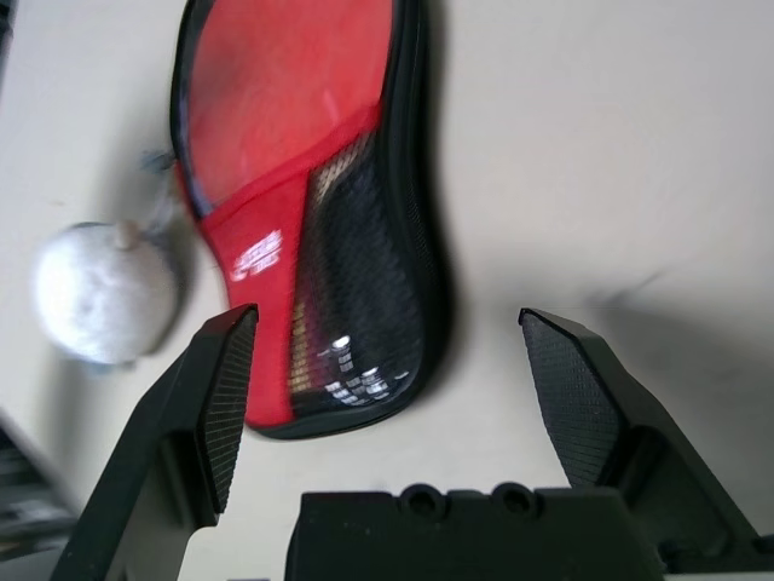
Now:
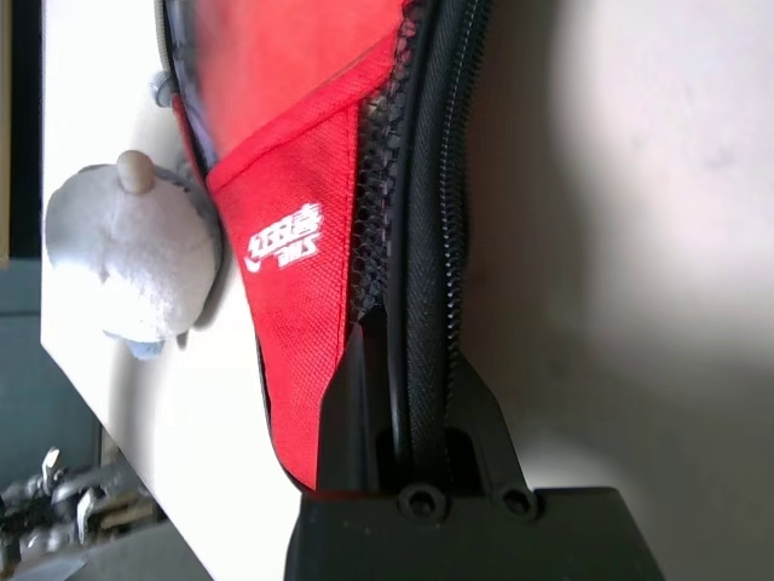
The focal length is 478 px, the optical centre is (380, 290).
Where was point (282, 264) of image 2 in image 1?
moved
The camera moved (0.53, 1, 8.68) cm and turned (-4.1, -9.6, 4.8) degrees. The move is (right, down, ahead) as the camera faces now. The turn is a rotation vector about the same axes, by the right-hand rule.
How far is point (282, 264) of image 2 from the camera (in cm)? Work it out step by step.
In image 1: it moved, so can't triangulate
Estimated depth ≈ 15.9 cm
